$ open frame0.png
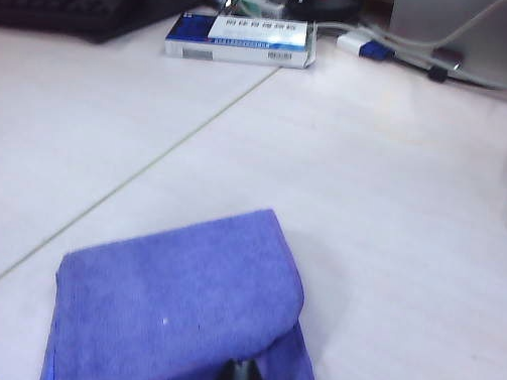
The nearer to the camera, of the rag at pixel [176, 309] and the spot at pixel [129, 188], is the rag at pixel [176, 309].
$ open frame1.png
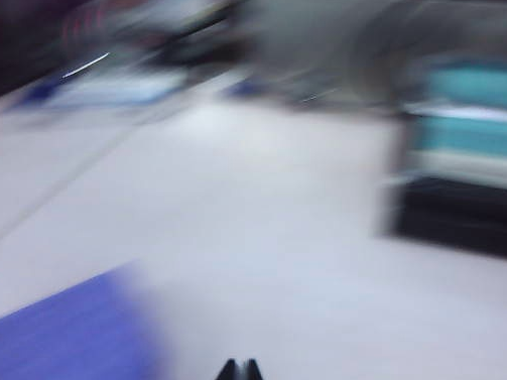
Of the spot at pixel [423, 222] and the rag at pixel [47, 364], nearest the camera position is the rag at pixel [47, 364].
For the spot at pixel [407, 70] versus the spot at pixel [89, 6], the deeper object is the spot at pixel [89, 6].
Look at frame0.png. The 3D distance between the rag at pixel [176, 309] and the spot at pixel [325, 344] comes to 10.4 centimetres.
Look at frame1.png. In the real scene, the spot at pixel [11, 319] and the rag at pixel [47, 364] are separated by 5.1 centimetres, point to point.
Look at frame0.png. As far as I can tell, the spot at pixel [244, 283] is 31.5 centimetres from the camera.
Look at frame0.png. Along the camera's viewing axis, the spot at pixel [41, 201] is 41.9 centimetres out.
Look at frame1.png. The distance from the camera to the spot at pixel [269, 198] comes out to 45.5 centimetres.
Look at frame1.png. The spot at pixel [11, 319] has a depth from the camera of 30.9 centimetres.
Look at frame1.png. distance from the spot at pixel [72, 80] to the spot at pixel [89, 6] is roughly 11.0 centimetres
